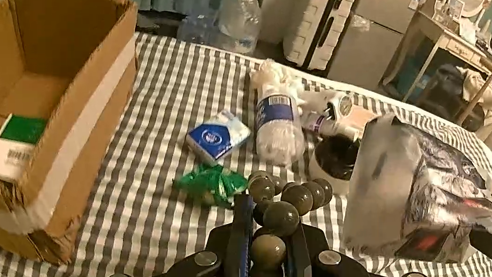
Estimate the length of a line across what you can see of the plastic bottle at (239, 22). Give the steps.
Actual size ≈ 24.1 cm
Edge pixels: (218, 22), (261, 22)
Apparent size = 261 − 218 = 43 px
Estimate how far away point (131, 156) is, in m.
0.32
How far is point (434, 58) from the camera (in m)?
1.63
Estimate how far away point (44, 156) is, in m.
0.15
